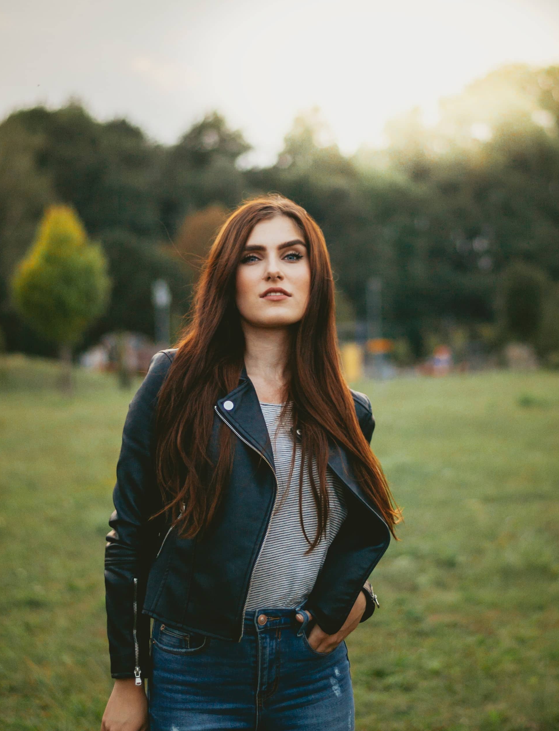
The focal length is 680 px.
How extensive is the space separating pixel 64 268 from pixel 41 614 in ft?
68.5

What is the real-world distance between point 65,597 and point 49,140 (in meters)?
38.9

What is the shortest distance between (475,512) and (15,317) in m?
28.6

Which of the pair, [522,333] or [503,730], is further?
[522,333]

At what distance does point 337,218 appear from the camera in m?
49.2

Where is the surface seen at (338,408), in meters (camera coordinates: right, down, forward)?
(0.18, 0.13, 2.06)

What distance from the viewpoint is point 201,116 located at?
48.8 meters

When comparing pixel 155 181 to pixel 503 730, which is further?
pixel 155 181

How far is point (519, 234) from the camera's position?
167ft

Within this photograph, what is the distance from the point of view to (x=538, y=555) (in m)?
6.17

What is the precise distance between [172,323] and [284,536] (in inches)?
1291

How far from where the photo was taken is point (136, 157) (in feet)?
142

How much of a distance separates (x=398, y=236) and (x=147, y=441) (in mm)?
53549

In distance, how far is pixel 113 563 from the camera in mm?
1811

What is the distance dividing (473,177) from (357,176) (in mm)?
8894

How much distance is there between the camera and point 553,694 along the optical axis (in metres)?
3.78

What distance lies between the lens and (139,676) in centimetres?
180

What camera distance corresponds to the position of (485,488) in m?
8.74

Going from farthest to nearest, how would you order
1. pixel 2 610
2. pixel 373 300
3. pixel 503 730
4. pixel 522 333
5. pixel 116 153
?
pixel 373 300 → pixel 116 153 → pixel 522 333 → pixel 2 610 → pixel 503 730

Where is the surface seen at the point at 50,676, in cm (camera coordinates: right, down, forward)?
(-134, 181, 399)

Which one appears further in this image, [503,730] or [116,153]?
[116,153]

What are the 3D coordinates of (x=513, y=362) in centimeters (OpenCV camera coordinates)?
(1265, -17, 3707)

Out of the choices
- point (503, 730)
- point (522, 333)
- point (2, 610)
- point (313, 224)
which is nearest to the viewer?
point (313, 224)
